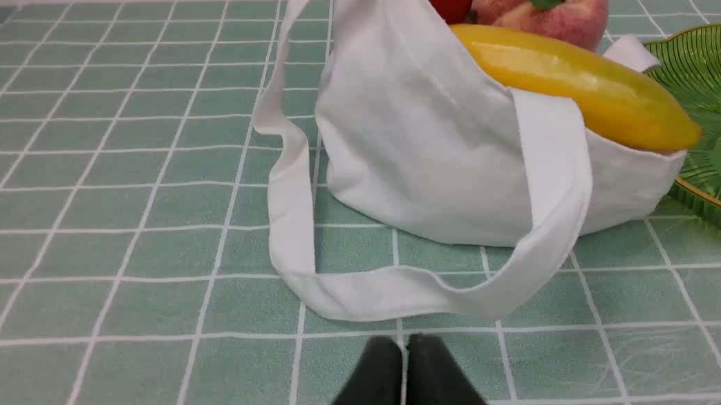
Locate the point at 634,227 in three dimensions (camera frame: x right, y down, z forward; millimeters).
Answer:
(153, 14, 341)

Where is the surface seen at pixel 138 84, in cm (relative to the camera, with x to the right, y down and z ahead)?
(-16.4, -8.7, 47.7)

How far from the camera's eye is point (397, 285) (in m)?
0.27

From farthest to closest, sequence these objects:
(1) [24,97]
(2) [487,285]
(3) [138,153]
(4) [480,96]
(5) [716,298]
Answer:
(1) [24,97] → (3) [138,153] → (5) [716,298] → (4) [480,96] → (2) [487,285]

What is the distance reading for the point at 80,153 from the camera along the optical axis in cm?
40.8

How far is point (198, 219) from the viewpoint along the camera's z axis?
0.35 m

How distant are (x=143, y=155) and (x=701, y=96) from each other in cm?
38.2

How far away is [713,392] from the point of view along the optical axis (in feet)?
0.86

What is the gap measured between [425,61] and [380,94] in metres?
0.04

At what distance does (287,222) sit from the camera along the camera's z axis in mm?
343

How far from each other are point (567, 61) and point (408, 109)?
7.4cm

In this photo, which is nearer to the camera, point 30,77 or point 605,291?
point 605,291

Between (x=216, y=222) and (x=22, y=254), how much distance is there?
3.88 inches

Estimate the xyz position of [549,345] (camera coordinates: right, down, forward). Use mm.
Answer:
(87, 66, 282)

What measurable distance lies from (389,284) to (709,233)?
0.19 m

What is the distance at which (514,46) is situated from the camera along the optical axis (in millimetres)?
281

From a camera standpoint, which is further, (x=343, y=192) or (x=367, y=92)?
(x=343, y=192)

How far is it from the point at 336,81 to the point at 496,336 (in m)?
0.15

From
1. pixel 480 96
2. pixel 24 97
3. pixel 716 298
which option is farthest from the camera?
pixel 24 97

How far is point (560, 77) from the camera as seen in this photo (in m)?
0.27

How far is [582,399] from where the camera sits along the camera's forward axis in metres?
0.26

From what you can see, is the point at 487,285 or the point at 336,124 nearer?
the point at 487,285

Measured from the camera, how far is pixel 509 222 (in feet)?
0.99
